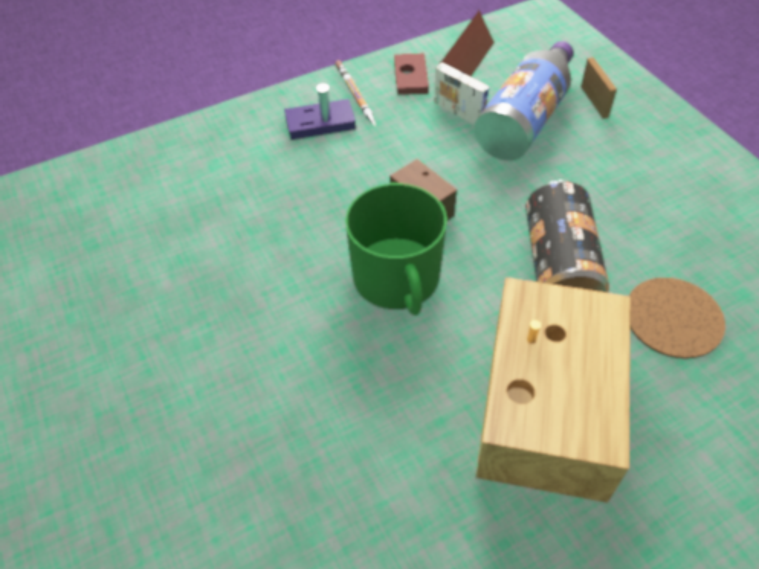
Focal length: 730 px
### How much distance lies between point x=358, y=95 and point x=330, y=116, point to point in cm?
6.1

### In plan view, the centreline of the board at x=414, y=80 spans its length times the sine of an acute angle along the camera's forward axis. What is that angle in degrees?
88

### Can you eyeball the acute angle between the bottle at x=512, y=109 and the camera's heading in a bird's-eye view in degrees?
33

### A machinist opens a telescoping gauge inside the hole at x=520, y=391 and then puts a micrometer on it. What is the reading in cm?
2.3

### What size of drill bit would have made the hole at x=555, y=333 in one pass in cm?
1.9

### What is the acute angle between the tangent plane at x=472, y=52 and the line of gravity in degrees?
32

